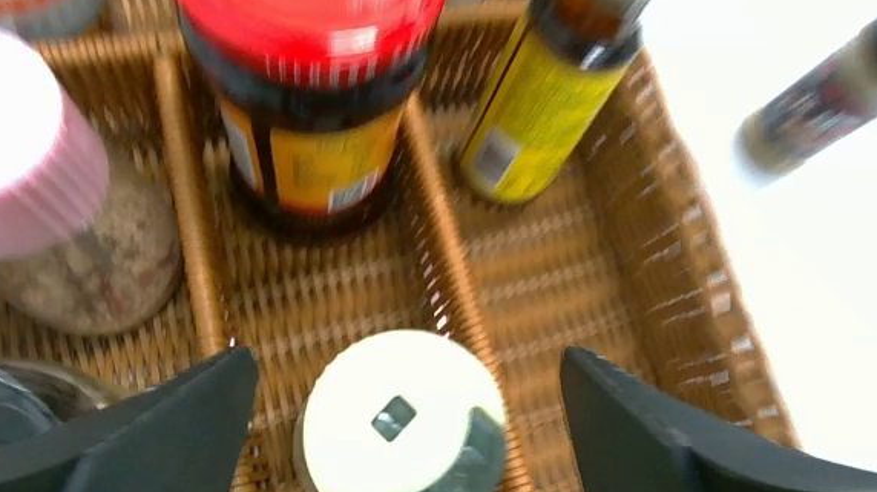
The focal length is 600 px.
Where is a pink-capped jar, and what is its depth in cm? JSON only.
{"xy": [14, 149], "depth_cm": 13.7}
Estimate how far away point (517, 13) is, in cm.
24.1
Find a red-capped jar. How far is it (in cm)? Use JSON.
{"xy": [305, 26], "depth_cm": 12.8}
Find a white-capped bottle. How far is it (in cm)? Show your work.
Pixel: (400, 439)
Edge pixels: (296, 435), (505, 435)
Size in the image = 505 - 296 = 209 px
True size ≈ 4.8 cm
Depth = focal length · true size / size in the image = 600 · 4.8 / 209 = 13.8 cm
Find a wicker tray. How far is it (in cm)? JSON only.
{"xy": [704, 364], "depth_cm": 23.4}
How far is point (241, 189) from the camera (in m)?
0.223
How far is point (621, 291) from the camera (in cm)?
27.4
